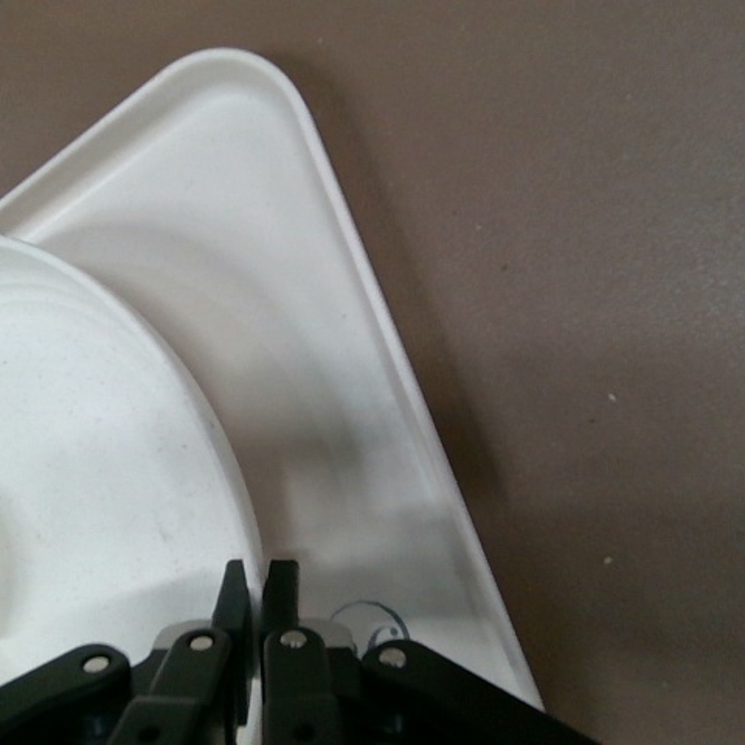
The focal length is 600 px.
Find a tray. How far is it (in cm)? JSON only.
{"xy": [196, 200], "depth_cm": 17.9}
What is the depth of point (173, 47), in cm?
18.5
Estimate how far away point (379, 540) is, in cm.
15.9
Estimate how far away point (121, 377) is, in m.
0.178
